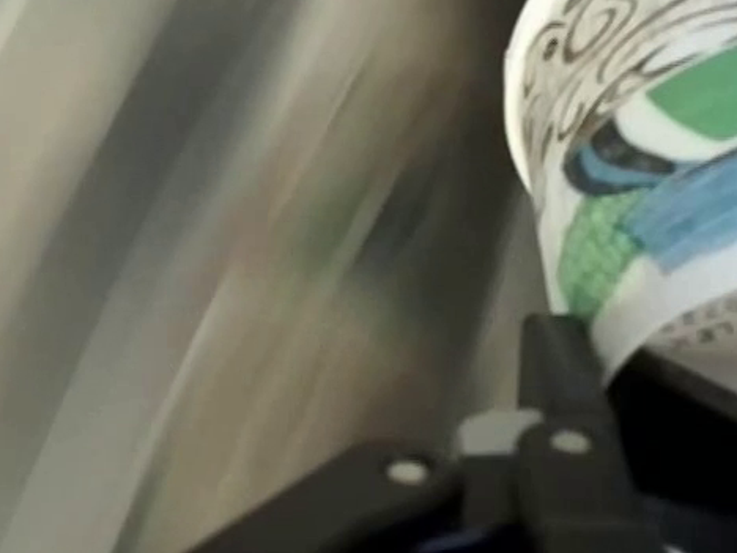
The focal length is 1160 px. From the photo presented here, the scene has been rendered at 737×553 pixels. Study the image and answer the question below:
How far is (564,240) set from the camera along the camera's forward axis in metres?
0.175

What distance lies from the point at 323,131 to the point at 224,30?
1.60 inches

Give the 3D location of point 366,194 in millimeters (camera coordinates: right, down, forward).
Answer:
(-1, -24, 340)

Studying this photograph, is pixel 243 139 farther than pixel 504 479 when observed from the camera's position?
Yes

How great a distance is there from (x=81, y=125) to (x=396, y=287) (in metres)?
0.102

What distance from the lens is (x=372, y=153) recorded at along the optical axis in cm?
34.7

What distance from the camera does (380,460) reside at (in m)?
0.121

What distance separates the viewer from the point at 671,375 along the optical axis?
0.472 ft

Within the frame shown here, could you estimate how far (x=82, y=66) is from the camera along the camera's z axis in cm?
28.4

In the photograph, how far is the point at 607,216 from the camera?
0.544ft

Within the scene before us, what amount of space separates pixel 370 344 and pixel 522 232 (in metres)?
0.074

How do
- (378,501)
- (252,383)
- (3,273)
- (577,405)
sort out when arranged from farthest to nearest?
(252,383) > (3,273) > (577,405) > (378,501)

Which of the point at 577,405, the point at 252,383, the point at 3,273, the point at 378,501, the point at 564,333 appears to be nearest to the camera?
the point at 378,501

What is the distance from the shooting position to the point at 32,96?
26.9cm

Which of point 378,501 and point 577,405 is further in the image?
point 577,405

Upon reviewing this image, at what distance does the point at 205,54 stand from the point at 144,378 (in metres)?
0.099

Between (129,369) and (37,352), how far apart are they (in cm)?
2.4

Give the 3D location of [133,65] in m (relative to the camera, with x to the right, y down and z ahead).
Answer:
(-0.061, -0.055, 0.298)

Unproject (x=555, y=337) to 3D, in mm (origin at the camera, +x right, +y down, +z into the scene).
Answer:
(25, 8, 157)

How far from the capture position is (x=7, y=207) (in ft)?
0.837

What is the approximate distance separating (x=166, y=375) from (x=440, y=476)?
0.165 meters

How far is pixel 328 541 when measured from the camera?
0.108 meters
